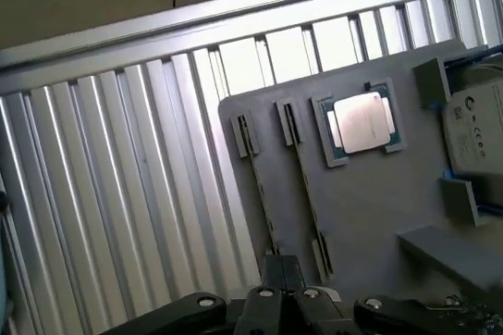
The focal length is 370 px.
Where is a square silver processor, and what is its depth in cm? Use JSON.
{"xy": [360, 119], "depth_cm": 28.1}
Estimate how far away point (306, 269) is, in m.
0.30
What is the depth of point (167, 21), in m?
0.30
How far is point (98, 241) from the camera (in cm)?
30.6
